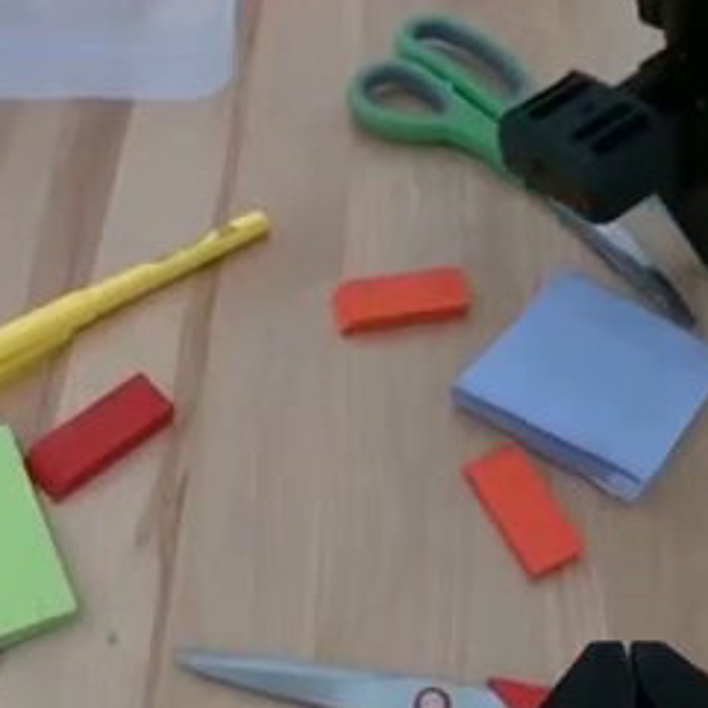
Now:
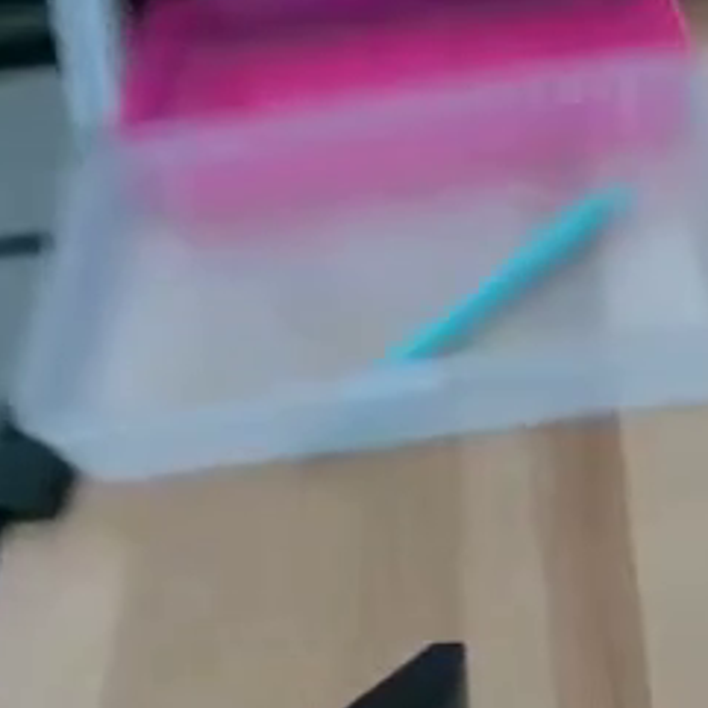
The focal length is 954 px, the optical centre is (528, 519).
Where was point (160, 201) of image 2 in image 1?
out of view
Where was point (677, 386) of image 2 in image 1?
[171, 86]
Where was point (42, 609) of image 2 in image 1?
out of view
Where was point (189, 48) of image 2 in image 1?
out of view
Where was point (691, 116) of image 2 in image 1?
out of view
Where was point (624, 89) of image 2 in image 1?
out of view
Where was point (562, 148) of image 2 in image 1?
out of view
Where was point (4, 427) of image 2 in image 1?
out of view
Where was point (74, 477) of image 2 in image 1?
out of view
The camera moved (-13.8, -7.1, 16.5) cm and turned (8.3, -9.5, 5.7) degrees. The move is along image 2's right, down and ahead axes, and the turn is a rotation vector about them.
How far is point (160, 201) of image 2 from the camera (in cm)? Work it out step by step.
Same point in image 1: out of view, so can't triangulate
Estimated depth ~ 34.3 cm
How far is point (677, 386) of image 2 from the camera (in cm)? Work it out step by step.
Same point in image 1: (171, 86)
Lens distortion: small
With the camera's turn undone = (171, 86) rotated by (-8.3, 9.5, -5.7) degrees = (325, 285)
Shift in x = 325 - 677 = -352 px
Pixels from centre = 325 - 528 = -203 px
Depth = (focal length * move right - pixels from centre * move ahead) / shift = (954 * (-13.8) - (-203) * 16.5) / (-352) = (-13165.2 - (-3349.5)) / (-352) = -9815.7 / (-352) = 27.9 cm
